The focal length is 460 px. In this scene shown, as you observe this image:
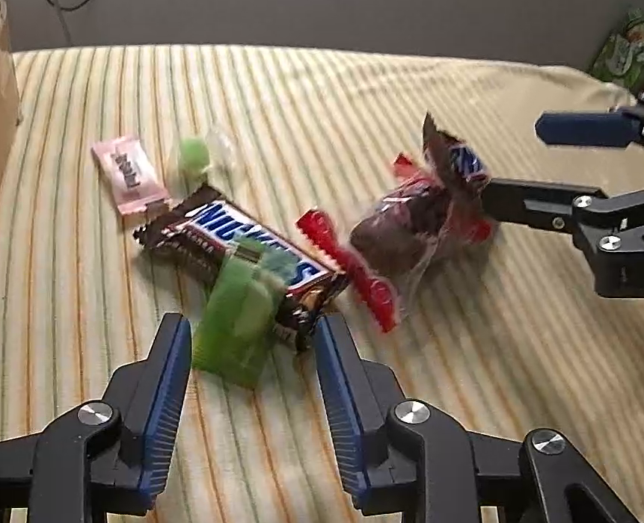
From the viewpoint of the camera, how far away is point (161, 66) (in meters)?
0.236

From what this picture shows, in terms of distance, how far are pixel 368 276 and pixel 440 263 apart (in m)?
0.052

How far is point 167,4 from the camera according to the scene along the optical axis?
1.688 ft

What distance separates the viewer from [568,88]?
370 millimetres

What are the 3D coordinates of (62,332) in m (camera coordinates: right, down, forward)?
(-0.087, 0.027, 0.138)

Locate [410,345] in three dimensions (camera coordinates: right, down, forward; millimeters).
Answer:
(35, 33, 176)

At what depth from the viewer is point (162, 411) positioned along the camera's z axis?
0.264ft

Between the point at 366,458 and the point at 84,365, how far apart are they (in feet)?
0.339

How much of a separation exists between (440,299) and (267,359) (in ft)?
0.264

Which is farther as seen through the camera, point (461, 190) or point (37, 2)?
point (37, 2)

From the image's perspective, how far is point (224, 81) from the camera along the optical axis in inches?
9.49

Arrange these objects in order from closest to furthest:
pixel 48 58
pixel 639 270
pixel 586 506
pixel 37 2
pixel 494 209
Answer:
pixel 586 506, pixel 639 270, pixel 494 209, pixel 48 58, pixel 37 2

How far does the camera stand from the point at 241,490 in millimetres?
127

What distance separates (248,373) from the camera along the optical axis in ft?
0.481

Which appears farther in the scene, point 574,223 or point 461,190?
point 461,190

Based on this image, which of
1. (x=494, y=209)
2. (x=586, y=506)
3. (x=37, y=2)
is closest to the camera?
(x=586, y=506)

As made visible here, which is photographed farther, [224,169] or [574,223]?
[224,169]

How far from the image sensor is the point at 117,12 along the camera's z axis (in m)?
0.499

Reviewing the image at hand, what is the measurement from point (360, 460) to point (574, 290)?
0.194 m

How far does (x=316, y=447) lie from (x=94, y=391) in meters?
0.073

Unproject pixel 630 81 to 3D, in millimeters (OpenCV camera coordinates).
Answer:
(659, -340, 745)

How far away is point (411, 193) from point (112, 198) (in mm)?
122

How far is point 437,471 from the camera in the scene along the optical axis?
0.067 metres
